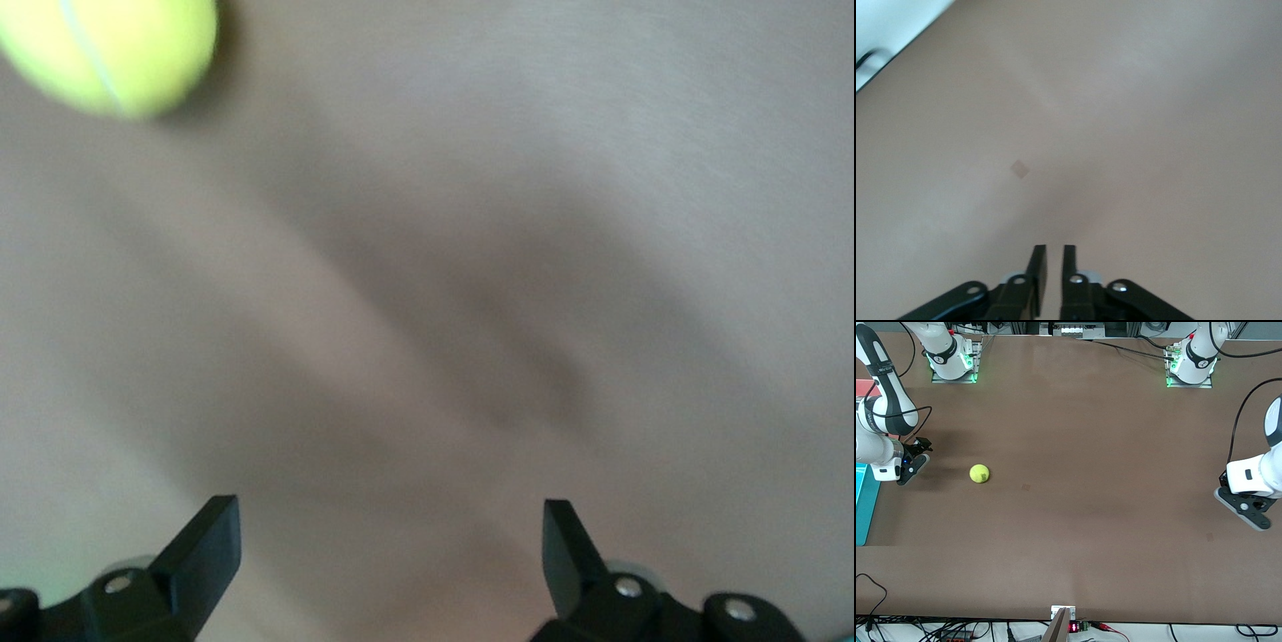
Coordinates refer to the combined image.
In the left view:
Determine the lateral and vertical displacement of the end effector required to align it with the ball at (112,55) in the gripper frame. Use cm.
left 9.2 cm, up 14.5 cm
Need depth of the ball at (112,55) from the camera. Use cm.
16.4 cm
